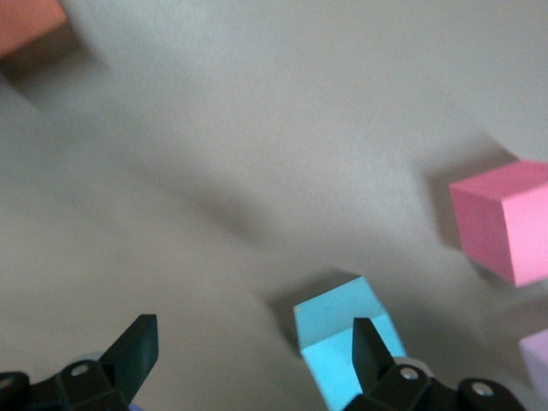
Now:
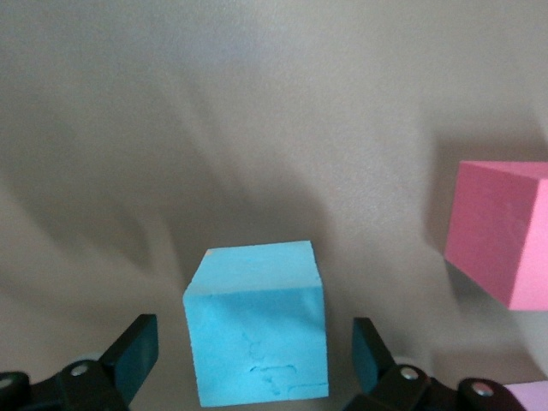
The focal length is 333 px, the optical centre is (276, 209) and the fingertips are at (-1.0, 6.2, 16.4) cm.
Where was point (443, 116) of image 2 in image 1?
[425, 159]
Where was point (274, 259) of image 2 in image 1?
[343, 302]
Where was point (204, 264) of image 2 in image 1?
[300, 319]
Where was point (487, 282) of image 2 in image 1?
[497, 271]
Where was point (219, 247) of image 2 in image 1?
[302, 302]
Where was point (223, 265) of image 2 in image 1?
[313, 316]
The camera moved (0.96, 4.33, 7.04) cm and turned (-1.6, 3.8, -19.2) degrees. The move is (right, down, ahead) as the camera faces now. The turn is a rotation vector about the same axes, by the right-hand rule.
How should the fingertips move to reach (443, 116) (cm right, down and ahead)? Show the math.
Match in image 1: (425, 159)
Lens distortion: small
Without the rotation = (425, 159) rotated by (1.6, -3.8, 19.2) degrees = (409, 198)
Parallax in y = 198 - 116 = 82 px
Pixels from centre = 198 - 209 = -11 px
Depth = (focal length * move down - pixels from centre * move ahead) / parallax = (333 * 4.33 - (-11) * 7.04) / 82 = (1441.89 - (-77.44)) / 82 = 1519.33 / 82 = 18.5 cm
Right of the camera = (x - centre x) * depth / focal length = (443 - 276) * 18.5 / 333 = 9.3 cm
Down from the camera = (y - centre y) * depth / focal length = (116 - 209) * 18.5 / 333 = -5.2 cm
Offset = (right, down, depth) - fingertips = (9.3, -5.2, 18.5) - (-1.0, 6.2, 16.4) = (10.3, -11.4, 2.1) cm
Would closing now pinch that exact spot? no
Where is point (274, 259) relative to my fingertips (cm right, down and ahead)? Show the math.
Match in image 1: (343, 302)
Lens distortion: small
Without the rotation = (343, 302) rotated by (1.6, -3.8, 19.2) degrees = (288, 304)
Parallax in y = 304 - 259 = 45 px
Pixels from centre = 304 - 209 = 95 px
Depth = (focal length * move down - pixels from centre * move ahead) / parallax = (333 * 4.33 - 95 * 7.04) / 45 = (1441.89 - 668.8) / 45 = 773.09 / 45 = 17.2 cm
Right of the camera = (x - centre x) * depth / focal length = (274 - 276) * 17.2 / 333 = -0.1 cm
Down from the camera = (y - centre y) * depth / focal length = (259 - 209) * 17.2 / 333 = 2.6 cm
Offset = (right, down, depth) - fingertips = (-0.1, 2.6, 17.2) - (-1.0, 6.2, 16.4) = (0.9, -3.6, 0.8) cm
Would closing now pinch that exact spot? no
